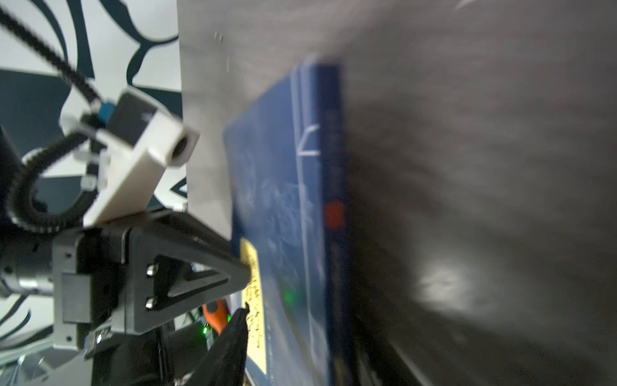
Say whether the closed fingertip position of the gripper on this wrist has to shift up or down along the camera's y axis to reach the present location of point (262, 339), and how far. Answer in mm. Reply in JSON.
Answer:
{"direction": "down", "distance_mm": 45}

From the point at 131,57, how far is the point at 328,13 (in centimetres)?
49.5

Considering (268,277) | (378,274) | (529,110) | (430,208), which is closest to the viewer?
(529,110)

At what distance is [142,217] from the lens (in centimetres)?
15.9

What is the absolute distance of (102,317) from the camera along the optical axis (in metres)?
0.132

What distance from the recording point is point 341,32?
8.1cm

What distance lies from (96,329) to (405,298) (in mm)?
181

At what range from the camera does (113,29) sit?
0.385 m

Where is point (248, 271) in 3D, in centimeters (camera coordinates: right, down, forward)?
(-3.5, 5.2, 15.5)

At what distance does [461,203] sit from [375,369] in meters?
0.050

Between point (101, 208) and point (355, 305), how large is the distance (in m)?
0.172

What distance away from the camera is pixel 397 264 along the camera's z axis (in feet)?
0.259

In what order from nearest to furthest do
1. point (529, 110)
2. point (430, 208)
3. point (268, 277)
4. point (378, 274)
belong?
1. point (529, 110)
2. point (430, 208)
3. point (378, 274)
4. point (268, 277)

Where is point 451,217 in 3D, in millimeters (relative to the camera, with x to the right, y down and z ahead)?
(44, 6, 62)

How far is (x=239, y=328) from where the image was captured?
0.080m

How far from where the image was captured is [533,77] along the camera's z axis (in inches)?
1.78

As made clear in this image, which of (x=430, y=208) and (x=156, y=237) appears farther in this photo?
(x=156, y=237)

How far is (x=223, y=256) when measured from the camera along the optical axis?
0.152m

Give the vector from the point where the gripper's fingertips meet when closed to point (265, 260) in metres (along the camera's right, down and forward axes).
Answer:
(-0.019, -0.011, 0.042)

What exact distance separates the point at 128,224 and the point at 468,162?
0.598 ft

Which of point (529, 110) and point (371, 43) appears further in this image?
point (371, 43)

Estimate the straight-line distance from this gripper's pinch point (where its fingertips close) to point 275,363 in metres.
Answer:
0.067

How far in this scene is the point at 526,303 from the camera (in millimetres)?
51

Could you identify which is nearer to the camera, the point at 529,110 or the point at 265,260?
the point at 529,110

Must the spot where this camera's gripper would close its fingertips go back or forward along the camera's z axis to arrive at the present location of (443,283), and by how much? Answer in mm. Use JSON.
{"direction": "back", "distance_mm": 28}

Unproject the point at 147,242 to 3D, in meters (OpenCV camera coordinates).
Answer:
(-0.095, 0.029, 0.137)

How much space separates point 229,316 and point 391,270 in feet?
0.892
